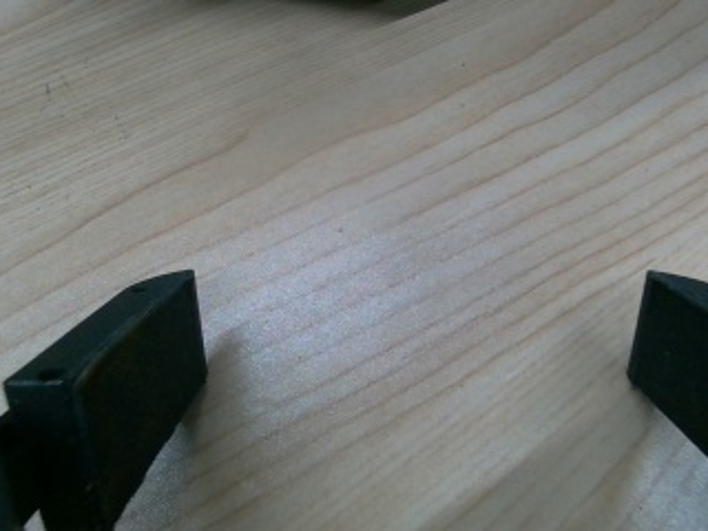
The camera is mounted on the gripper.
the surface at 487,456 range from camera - 10.4 cm.
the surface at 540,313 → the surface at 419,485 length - 5.1 cm.
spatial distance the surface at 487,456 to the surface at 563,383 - 2.5 cm.
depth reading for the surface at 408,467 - 10.3 cm.
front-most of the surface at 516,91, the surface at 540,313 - The surface at 540,313.
